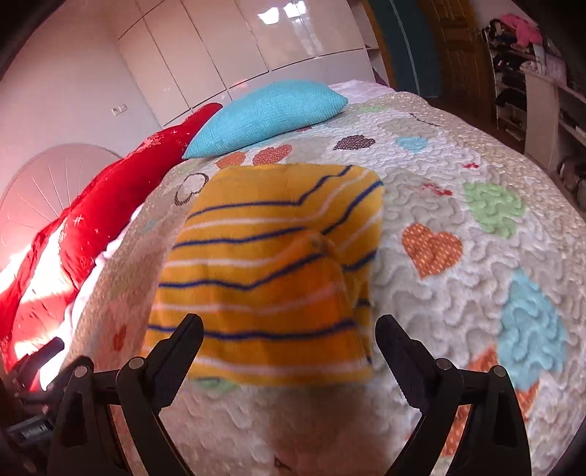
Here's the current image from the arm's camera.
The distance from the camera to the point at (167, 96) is 160.4 centimeters.
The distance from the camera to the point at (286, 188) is 20.5 centimeters.
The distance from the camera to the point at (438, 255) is 16.0 centimeters.
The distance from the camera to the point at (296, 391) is 13.4 centimeters.
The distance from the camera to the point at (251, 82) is 155.3 centimeters.
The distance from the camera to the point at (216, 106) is 102.6 centimeters.
